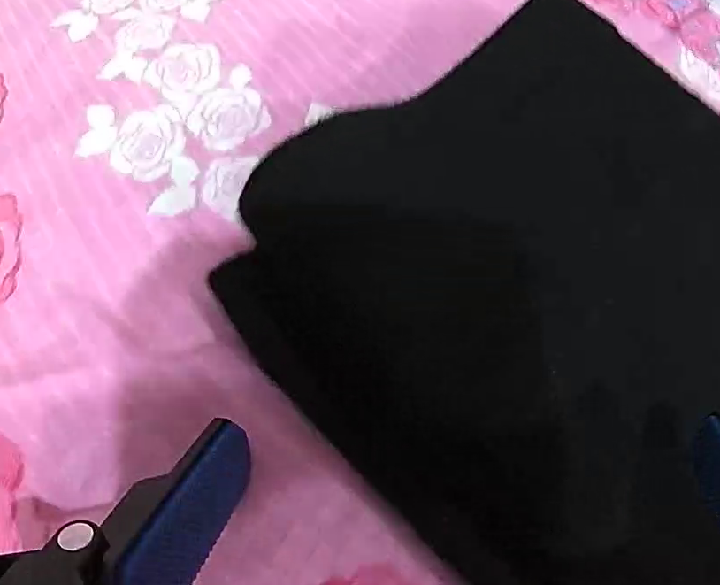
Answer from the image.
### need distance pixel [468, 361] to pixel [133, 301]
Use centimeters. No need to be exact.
8 cm.

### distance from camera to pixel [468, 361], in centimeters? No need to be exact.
12 cm.

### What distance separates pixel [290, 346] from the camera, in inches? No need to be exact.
5 in.

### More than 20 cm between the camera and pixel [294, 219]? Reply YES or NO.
NO.

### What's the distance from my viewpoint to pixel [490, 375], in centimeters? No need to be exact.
12 cm.

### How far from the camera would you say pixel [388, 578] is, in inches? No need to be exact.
4 in.

